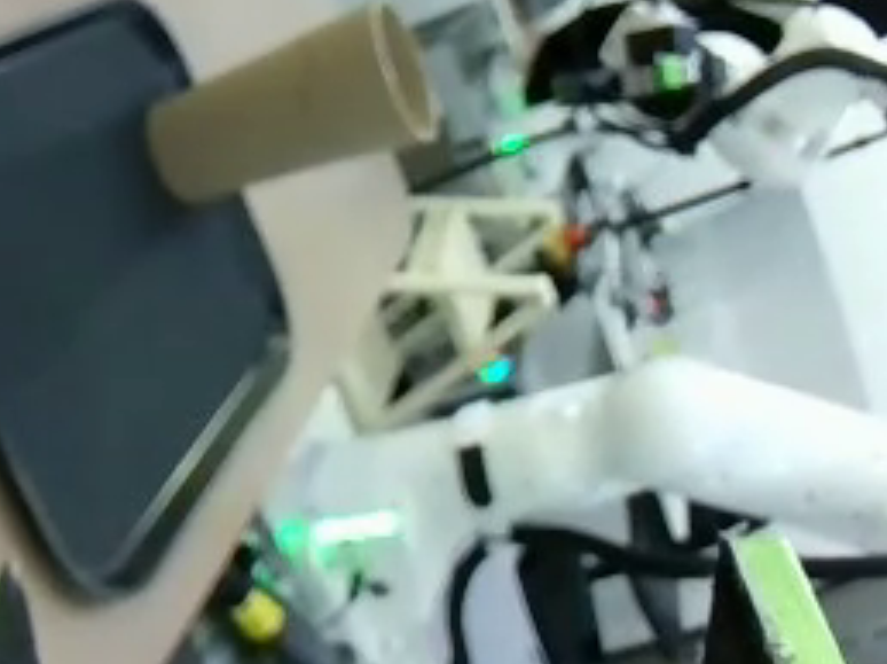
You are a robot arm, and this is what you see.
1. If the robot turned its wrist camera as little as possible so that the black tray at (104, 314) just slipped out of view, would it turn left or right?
right
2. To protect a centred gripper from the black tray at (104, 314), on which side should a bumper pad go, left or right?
left
